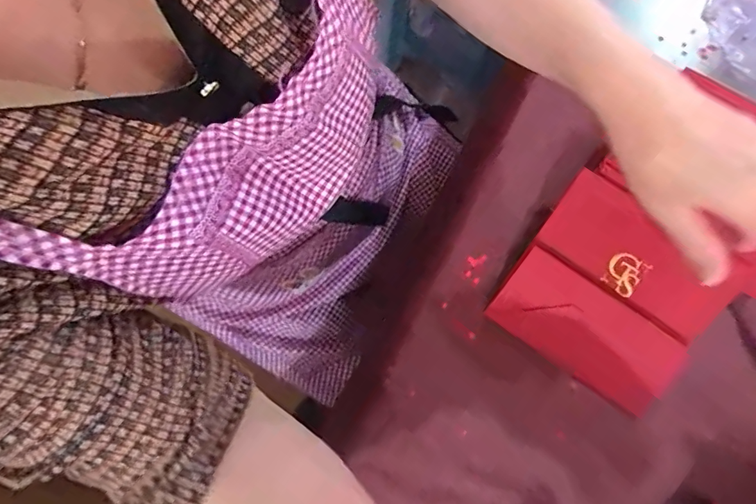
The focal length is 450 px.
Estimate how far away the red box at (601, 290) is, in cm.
34.1
